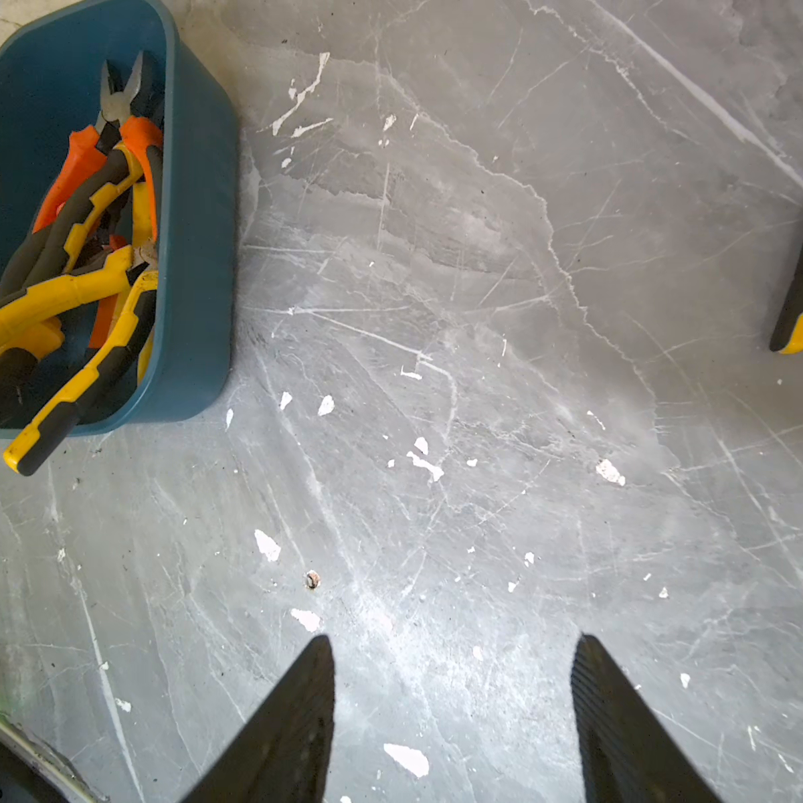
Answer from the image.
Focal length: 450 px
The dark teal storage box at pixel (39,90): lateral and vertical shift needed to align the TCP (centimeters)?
27.3 cm to the left and 12.8 cm up.
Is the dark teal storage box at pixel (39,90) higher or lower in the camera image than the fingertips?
In the camera image, the dark teal storage box at pixel (39,90) appears higher than the fingertips.
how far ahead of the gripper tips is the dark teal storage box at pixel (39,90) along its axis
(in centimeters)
Looks like 29.3 cm.
